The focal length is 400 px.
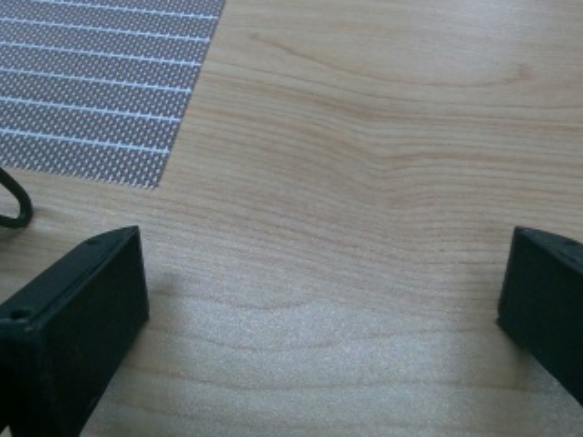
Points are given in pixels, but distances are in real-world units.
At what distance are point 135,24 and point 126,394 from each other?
129 mm

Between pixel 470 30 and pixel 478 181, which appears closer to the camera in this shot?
pixel 478 181

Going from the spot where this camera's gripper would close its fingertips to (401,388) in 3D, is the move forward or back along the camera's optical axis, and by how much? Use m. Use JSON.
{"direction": "back", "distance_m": 0.021}

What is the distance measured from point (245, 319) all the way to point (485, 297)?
61 millimetres

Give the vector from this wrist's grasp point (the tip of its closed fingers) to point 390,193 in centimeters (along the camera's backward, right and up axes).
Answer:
(-0.3, 2.1, 1.4)

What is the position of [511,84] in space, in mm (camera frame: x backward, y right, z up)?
(-135, 75, 46)

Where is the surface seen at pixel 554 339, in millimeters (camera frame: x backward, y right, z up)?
(-73, 49, -22)

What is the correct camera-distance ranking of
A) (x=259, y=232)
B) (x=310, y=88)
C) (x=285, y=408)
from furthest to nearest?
(x=310, y=88) → (x=259, y=232) → (x=285, y=408)

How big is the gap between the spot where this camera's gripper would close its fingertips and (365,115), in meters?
0.046

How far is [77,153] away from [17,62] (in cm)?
5.0

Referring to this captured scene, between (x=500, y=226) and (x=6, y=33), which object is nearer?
(x=500, y=226)

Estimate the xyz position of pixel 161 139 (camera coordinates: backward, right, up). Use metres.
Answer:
(-0.123, -0.041, 0.025)

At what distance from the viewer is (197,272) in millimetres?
103

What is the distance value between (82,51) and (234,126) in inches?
2.60

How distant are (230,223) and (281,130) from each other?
0.036m

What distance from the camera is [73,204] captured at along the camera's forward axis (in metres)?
0.112

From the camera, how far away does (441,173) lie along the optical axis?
4.66 inches

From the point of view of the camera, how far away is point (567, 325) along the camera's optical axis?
7.0 centimetres

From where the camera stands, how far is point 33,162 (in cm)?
11.9

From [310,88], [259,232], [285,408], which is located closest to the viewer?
[285,408]

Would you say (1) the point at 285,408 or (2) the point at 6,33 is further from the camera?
(2) the point at 6,33

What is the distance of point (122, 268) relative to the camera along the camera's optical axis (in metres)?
0.076

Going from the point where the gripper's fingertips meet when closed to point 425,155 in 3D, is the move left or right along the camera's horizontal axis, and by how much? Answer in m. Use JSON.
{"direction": "right", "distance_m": 0.033}

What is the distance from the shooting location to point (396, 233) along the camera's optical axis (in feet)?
0.358

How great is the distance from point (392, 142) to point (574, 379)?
0.077m

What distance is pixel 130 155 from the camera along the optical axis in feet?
0.394

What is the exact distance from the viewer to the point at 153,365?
0.304 feet
